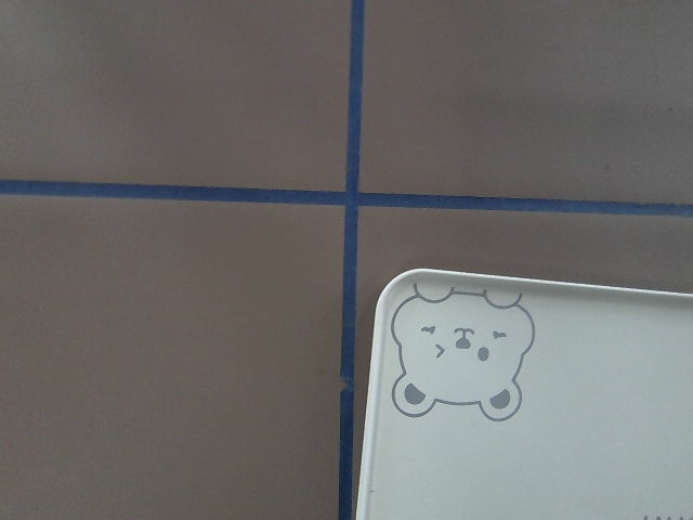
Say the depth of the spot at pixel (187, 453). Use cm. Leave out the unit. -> 36.0
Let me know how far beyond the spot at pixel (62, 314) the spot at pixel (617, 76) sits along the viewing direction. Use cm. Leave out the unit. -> 5.6
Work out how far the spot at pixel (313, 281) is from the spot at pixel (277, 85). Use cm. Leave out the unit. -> 14.7
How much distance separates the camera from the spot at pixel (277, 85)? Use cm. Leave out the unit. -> 37.0
